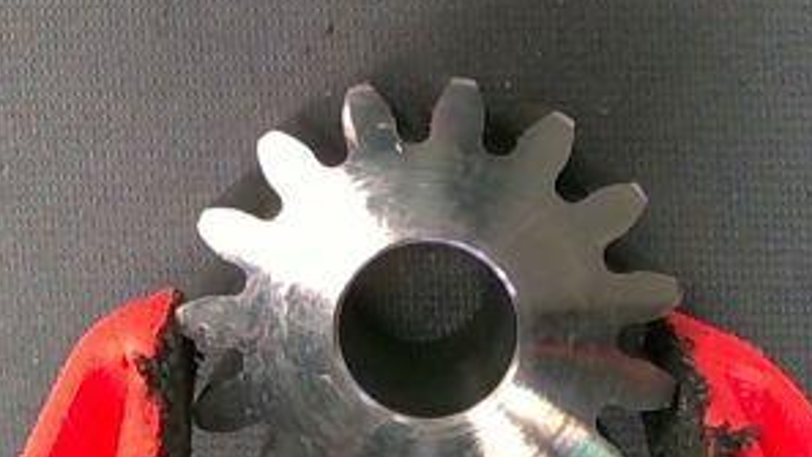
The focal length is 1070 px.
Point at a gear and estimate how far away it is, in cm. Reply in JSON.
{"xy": [425, 431], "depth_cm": 8.8}
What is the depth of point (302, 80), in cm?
11.1
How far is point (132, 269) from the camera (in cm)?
11.2
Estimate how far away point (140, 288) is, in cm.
11.2
